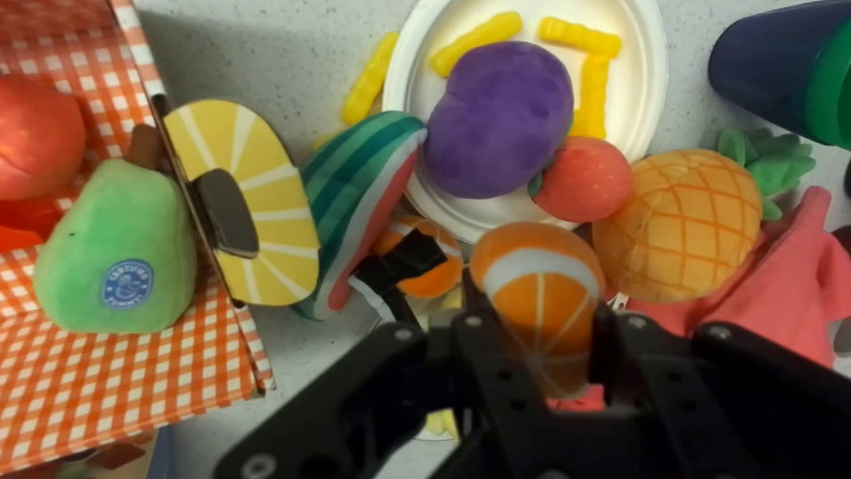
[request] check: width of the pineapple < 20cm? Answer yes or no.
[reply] Yes.
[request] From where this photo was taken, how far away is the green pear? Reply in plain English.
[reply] Its depth is about 20.9cm.
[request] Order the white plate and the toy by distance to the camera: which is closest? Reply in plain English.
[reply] The toy is closer to the camera.
